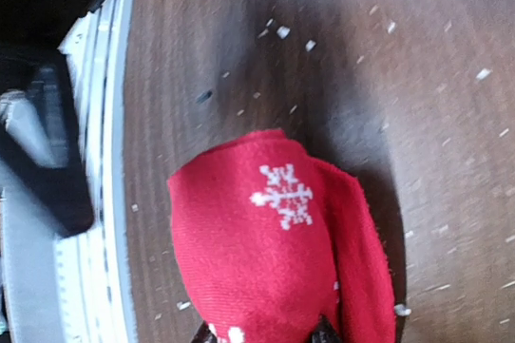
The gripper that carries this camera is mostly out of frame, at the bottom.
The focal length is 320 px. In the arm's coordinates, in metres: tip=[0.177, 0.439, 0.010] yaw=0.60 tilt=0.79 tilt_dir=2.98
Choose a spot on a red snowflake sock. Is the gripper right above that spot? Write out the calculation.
Red snowflake sock: at (277, 243)
Where the gripper would land: (288, 319)
Gap right in the picture ≈ 0.020 m, after correcting for the viewing angle (in raw pixels, the point is left of the landing spot)
Gap up in the picture ≈ 0.034 m
Picture right, in the arm's axes = (cos(yaw), sin(yaw)) = (cos(0.60), sin(0.60)) = (0.825, 0.565)
Picture up, in the arm's axes = (-sin(yaw), cos(yaw)) = (-0.565, 0.825)
Move = gap right · picture right + gap up · picture up = 0.020 · (0.825, 0.565) + 0.034 · (-0.565, 0.825) = (-0.003, 0.039) m
Goal = tip + move = (0.177, 0.439) + (-0.003, 0.039) = (0.174, 0.478) m
Length of the move = √((-0.003)² + 0.039²) = 0.039 m
Lined up (within 0.02 m)? 0.039 ≥ 0.02, so no
